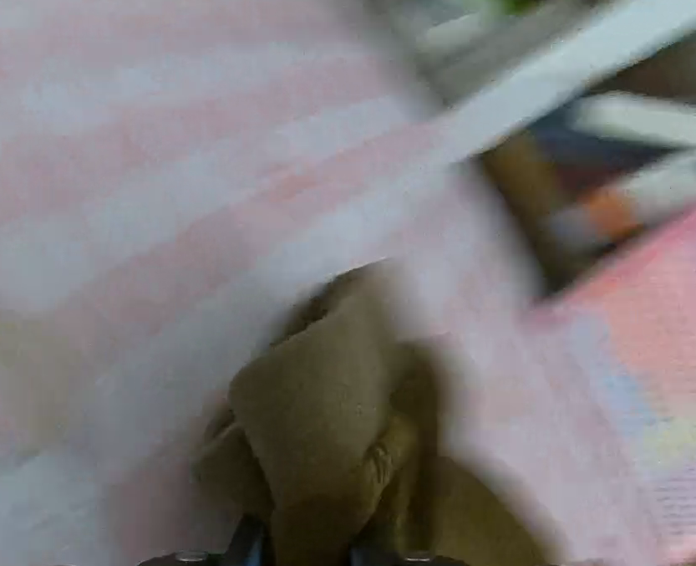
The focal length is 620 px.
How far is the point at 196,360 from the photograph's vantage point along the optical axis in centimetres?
22.6

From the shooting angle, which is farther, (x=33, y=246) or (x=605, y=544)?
(x=605, y=544)

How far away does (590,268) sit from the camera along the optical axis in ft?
1.604

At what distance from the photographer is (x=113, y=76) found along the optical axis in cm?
27.5

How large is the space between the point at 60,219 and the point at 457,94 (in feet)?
1.196

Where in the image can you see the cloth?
(327, 420)

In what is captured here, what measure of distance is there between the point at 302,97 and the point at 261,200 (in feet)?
0.466

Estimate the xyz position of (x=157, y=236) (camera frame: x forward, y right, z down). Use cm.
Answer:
(24.4, -7.6, -2.0)

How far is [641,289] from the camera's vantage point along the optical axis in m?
0.484

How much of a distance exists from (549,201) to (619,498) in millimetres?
275

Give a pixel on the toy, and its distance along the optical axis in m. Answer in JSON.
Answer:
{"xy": [684, 370], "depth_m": 0.499}

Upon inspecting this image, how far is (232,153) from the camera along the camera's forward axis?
0.320 metres

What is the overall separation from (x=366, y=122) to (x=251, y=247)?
249 millimetres

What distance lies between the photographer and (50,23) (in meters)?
0.257

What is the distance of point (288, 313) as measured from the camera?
11.23 inches

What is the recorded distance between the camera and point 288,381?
0.429 feet

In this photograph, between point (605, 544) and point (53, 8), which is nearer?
point (53, 8)

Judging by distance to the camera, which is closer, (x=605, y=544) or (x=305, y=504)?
(x=305, y=504)

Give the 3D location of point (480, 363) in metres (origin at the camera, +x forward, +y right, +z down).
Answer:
(0.432, 0.093, 0.055)
